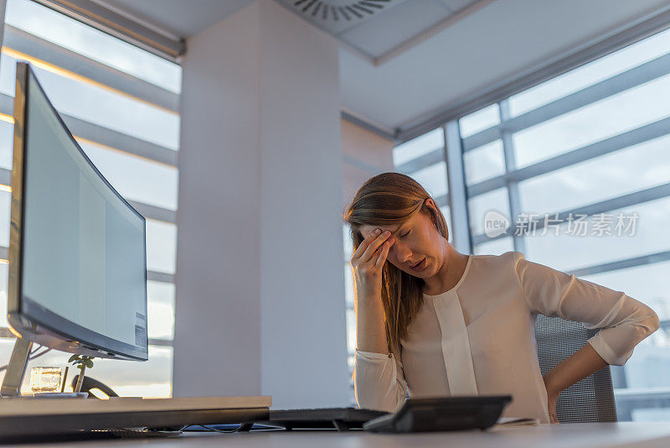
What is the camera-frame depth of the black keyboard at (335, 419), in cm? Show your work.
Opposite edges: (269, 413), (388, 413)
Actual span across the line of sight: about 15.7 cm
Apparent span = 388 - 269 = 119 px
Focal length: about 590 px
Depth = focal length * actual span / apparent span = 590 * 15.7 / 119 = 77.8 cm
